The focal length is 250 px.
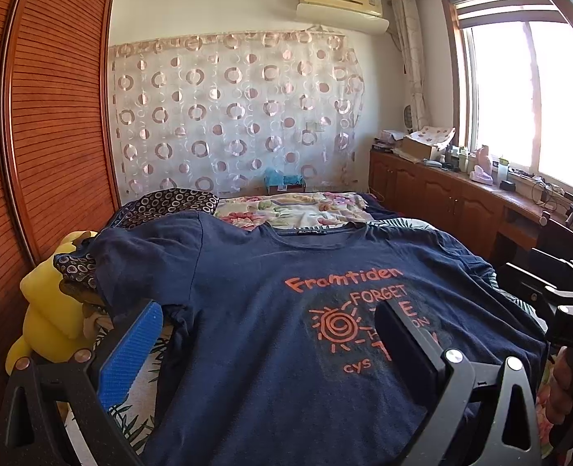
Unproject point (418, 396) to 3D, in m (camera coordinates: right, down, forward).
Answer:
(0.046, 0.055, 0.064)

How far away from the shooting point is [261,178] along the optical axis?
211.0cm

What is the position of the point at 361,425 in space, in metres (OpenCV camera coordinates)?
(0.068, 0.165, 0.165)

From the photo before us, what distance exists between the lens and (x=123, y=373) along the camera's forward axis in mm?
65

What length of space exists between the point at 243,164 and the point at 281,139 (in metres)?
0.385

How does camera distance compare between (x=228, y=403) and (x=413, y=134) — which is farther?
(x=413, y=134)

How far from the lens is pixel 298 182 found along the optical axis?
204.5 cm

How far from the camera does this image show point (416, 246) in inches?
17.61

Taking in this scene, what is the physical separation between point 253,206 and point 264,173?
82.5 centimetres

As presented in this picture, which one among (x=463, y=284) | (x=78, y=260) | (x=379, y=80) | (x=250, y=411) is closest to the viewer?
(x=250, y=411)

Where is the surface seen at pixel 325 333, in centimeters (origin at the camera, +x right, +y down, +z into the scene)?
(4.6, 11.5, 27.4)

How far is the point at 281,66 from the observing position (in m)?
1.742

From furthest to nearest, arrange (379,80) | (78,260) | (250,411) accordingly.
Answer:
(379,80)
(78,260)
(250,411)

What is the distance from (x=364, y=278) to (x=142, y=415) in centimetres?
34.4

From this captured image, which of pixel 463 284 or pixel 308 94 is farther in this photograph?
pixel 308 94

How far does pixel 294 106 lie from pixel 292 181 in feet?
2.079

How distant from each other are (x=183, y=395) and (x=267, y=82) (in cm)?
210.0

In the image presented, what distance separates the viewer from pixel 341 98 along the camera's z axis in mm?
1942

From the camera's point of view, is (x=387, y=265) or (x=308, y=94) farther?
(x=308, y=94)

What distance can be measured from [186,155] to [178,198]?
166.3cm

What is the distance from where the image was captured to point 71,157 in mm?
673

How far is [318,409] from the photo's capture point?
0.184 metres

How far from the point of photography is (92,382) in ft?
0.164
